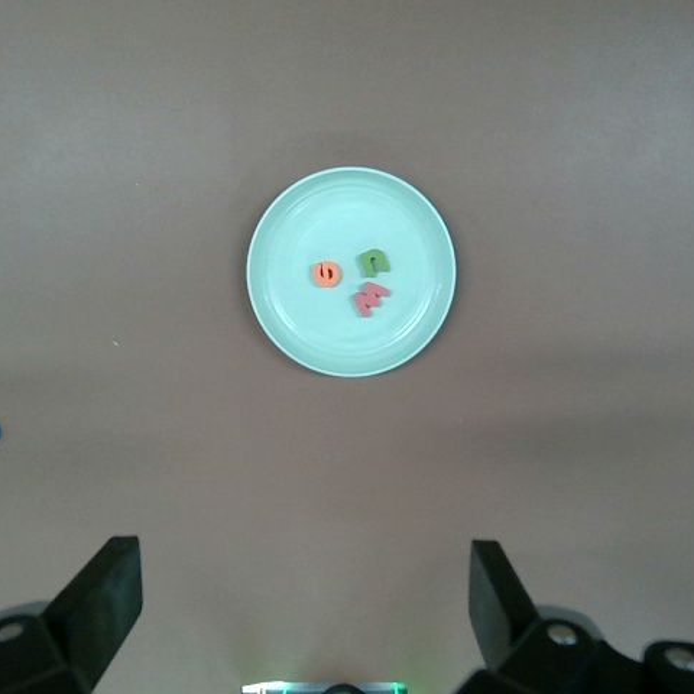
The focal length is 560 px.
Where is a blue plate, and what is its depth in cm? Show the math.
Position in the image: (336, 216)
Edge pixels: (351, 168), (351, 376)
Span in the image = 376 - 168 = 208 px
Real span ~ 19.9 cm
Depth = focal length * real span / span in the image = 560 * 19.9 / 208 = 53.6 cm
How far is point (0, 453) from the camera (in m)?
0.60
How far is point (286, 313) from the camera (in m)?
0.56
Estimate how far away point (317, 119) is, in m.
0.53
